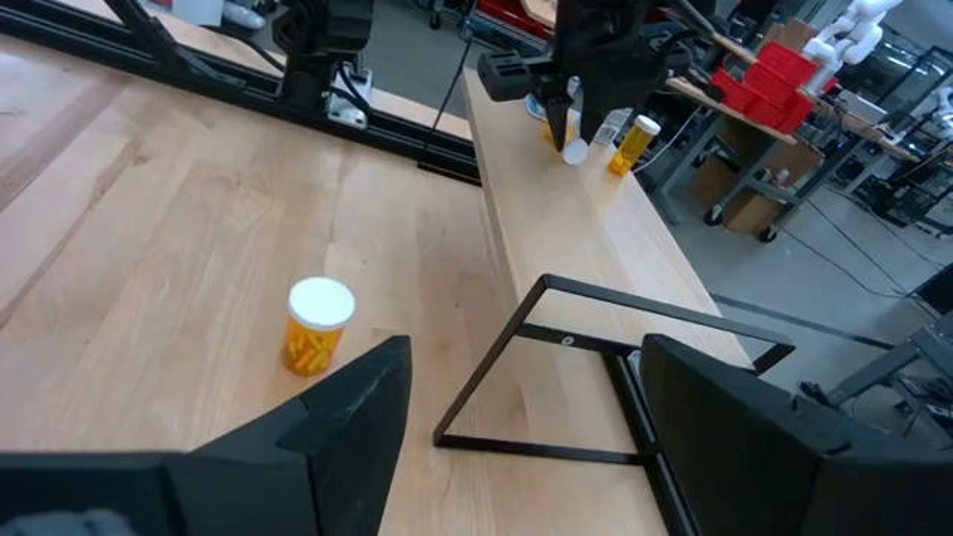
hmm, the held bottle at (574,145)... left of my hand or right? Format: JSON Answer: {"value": "right"}
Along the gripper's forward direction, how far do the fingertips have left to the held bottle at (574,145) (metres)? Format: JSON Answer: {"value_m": 0.394}
